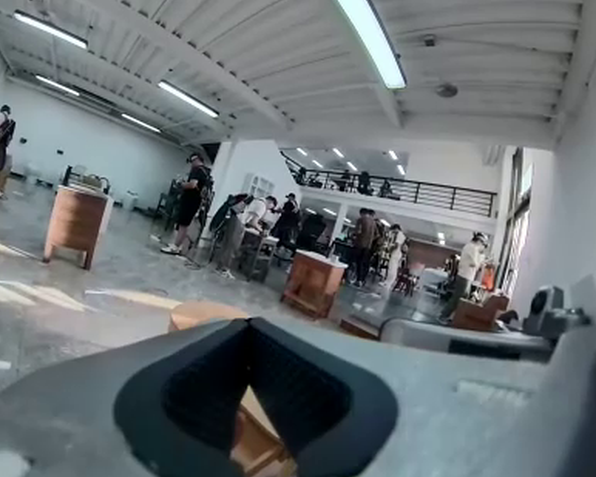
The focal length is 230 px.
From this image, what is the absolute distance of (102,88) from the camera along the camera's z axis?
3.035 metres

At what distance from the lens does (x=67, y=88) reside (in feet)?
8.369

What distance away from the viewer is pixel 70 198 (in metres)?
1.356

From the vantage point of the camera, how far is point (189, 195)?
10.341 feet

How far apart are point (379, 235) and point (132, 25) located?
5.108 meters

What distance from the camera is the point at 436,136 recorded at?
2513mm

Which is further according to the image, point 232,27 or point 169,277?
point 169,277

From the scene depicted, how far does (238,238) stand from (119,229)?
2296mm

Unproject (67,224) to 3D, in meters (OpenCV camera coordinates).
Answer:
(-1.961, -0.047, 1.397)

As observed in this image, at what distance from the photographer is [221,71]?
8.117 ft

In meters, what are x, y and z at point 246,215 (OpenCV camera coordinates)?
(-0.746, -0.330, 3.324)

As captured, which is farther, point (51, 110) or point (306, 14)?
point (51, 110)

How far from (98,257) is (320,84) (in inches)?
132.74

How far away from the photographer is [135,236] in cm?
338.6

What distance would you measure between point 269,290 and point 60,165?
4837 millimetres

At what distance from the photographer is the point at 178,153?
4.539 metres

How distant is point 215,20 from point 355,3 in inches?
60.46

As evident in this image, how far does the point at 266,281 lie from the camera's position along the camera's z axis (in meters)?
3.809

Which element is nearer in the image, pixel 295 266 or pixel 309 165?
pixel 295 266

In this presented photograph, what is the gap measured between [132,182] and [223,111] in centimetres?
249.4

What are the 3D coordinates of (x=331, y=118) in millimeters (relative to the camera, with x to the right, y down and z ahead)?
(569, -1813, 3319)
